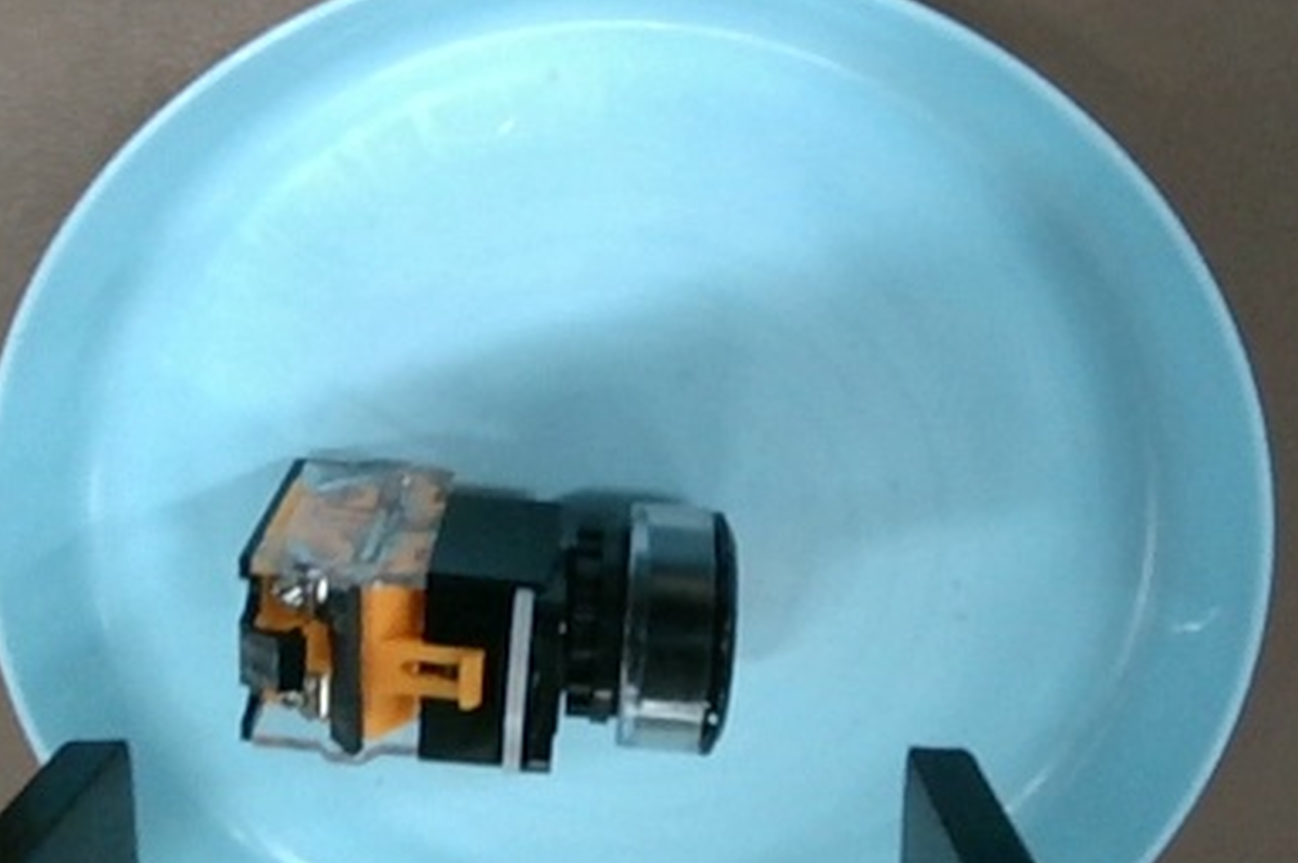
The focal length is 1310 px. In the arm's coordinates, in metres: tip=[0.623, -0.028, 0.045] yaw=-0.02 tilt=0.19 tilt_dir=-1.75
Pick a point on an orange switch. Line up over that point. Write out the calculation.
Orange switch: pixel (490, 628)
Spot straight below the gripper: (525, 770)
Offset right in the image ~ -0.003 m
Offset up in the image ~ 0.020 m
Image right, in the arm's axes = (cos(yaw), sin(yaw)) = (cos(-0.02), sin(-0.02)) = (1.000, -0.020)
Image up, in the arm's axes = (-sin(yaw), cos(yaw)) = (0.020, 1.000)
Move = offset right * image right + offset up * image up = -0.003 * (1.000, -0.020) + 0.020 * (0.020, 1.000) = (-0.003, 0.020) m
New position = tip + move = (0.623, -0.028) + (-0.003, 0.020) = (0.620, -0.008) m
Length of the move = sqrt((-0.003)**2 + 0.020**2) = 0.02022 m
Lined up already (within 0.02 m)? 0.02022 >= 0.02, so no
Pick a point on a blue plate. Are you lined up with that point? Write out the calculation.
Blue plate: pixel (996, 345)
Spot straight below the gripper: (525, 770)
Offset right in the image ~ 0.067 m
Offset up in the image ~ 0.050 m
Image right, in the arm's axes = (cos(yaw), sin(yaw)) = (cos(-0.02), sin(-0.02)) = (1.000, -0.020)
Image up, in the arm's axes = (-sin(yaw), cos(yaw)) = (0.020, 1.000)
Move = offset right * image right + offset up * image up = 0.067 * (1.000, -0.020) + 0.050 * (0.020, 1.000) = (0.068, 0.049) m
New position = tip + move = (0.623, -0.028) + (0.068, 0.049) = (0.691, 0.021) m
Length of the move = sqrt(0.068**2 + 0.049**2) = 0.084 m
Lined up (within 0.02 m)? 0.084 >= 0.02, so no
